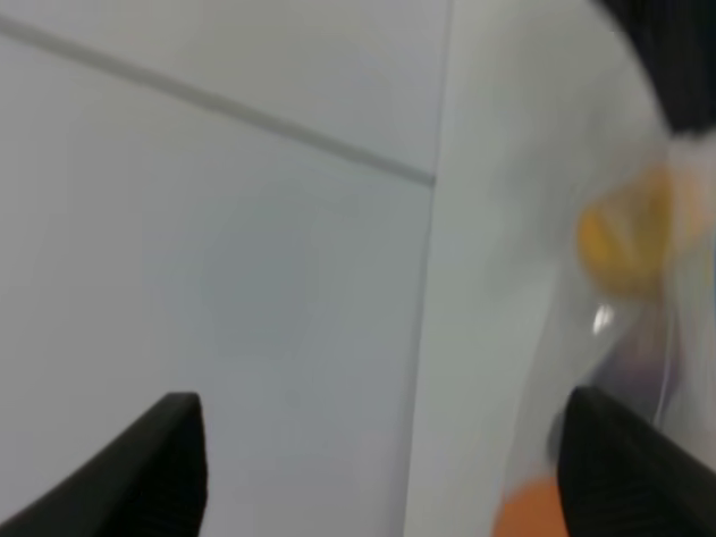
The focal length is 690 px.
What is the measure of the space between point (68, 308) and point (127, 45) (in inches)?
7.99

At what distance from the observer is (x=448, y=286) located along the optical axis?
68.3 cm

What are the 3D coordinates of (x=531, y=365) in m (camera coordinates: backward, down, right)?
(-0.558, 0.078, 0.141)

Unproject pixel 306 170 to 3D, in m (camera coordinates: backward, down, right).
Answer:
(-0.623, -0.088, -0.046)

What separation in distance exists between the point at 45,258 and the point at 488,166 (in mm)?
407

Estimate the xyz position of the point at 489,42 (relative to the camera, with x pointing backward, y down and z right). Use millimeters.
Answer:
(-720, -235, 137)

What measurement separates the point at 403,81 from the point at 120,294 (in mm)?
363

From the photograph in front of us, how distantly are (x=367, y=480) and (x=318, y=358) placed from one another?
124 mm

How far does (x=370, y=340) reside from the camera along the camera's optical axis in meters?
0.651

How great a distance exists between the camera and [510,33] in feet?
2.285

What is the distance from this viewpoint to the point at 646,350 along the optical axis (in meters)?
0.458

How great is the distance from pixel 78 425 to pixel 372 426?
0.873ft

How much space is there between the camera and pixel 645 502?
9.1cm

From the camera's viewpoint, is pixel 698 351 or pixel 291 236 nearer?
pixel 698 351

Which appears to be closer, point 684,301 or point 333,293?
point 684,301

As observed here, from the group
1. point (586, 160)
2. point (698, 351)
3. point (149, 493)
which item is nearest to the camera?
point (149, 493)

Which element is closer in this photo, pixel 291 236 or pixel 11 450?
pixel 11 450

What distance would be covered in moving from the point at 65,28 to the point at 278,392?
321mm

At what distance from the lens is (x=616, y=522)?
10.0 centimetres

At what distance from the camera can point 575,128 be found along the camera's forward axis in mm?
584

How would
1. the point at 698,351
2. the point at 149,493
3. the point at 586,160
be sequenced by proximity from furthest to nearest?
the point at 586,160 → the point at 698,351 → the point at 149,493

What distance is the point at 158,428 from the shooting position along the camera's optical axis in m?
0.105

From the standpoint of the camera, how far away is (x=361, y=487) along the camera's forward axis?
62.7 centimetres
